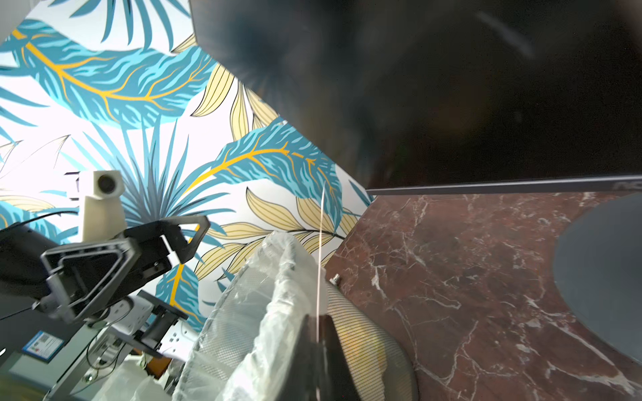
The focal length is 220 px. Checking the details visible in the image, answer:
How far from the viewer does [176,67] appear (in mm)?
600

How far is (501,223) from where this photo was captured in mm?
387

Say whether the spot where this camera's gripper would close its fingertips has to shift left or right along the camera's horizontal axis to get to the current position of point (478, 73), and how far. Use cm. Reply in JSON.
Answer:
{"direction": "right", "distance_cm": 10.7}

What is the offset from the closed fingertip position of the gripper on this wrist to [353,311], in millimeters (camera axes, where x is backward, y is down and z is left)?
(-236, 107, -56)

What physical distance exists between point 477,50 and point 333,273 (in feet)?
2.038

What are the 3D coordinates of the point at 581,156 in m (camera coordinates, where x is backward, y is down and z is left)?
(-0.156, -0.026, -0.185)

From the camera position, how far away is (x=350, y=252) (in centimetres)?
67.5

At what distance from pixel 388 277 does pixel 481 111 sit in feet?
1.333

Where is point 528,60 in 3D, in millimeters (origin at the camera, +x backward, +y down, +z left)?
(-129, -73, -122)

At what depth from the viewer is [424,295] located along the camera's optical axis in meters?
0.413

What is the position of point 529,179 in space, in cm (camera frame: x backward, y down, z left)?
(-19.5, -1.4, -18.5)

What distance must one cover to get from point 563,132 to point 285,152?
629 mm

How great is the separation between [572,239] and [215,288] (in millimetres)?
809

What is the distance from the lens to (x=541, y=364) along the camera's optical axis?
0.256m

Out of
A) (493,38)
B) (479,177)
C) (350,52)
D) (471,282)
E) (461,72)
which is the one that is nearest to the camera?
(493,38)

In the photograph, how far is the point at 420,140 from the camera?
22.8 cm

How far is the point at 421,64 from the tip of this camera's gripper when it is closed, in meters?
0.175

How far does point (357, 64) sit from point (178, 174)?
0.621m

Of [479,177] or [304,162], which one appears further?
[304,162]

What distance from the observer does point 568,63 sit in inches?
4.77

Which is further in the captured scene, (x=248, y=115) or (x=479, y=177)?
(x=248, y=115)

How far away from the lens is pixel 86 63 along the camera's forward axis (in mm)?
548

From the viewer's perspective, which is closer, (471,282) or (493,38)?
(493,38)

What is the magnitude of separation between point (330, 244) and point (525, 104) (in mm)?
697

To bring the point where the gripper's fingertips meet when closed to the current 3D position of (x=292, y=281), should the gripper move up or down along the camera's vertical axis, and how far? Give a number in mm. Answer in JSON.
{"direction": "down", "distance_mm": 31}

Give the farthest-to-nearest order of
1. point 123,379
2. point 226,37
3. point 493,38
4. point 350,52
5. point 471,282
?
point 123,379 > point 471,282 > point 226,37 > point 350,52 > point 493,38

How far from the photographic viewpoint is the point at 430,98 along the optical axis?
0.182 metres
